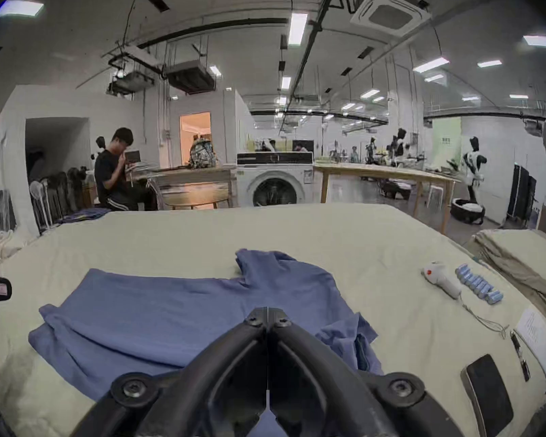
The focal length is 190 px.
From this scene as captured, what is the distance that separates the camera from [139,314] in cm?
29.0

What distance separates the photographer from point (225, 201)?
1.796 m

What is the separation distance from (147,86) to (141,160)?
2.483 meters

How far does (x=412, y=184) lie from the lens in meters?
3.760

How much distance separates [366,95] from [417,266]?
8.439 metres

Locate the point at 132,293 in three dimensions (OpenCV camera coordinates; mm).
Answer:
(-321, 170, 340)

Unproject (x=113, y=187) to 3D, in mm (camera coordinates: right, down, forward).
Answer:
(-1544, -314, 1438)

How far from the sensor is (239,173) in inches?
56.65

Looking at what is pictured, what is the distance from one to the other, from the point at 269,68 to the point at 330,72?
2.747m

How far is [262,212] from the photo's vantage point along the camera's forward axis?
2.966ft

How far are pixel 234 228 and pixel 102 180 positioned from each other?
1642 millimetres

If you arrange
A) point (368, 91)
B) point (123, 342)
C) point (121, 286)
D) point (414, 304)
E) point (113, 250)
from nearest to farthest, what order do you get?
point (123, 342)
point (414, 304)
point (121, 286)
point (113, 250)
point (368, 91)

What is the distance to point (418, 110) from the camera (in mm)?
4607

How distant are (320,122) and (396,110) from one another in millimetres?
3284

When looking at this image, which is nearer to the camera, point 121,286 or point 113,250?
point 121,286

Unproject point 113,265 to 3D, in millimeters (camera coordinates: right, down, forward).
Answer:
(-475, 136, 432)

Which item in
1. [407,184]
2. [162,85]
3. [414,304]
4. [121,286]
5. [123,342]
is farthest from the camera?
[162,85]

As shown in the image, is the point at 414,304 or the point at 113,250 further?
the point at 113,250

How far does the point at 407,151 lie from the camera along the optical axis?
3309mm

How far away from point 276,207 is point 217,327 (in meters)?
0.741

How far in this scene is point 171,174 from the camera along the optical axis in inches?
57.30

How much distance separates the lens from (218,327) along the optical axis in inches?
11.33

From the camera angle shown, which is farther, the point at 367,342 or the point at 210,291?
the point at 210,291
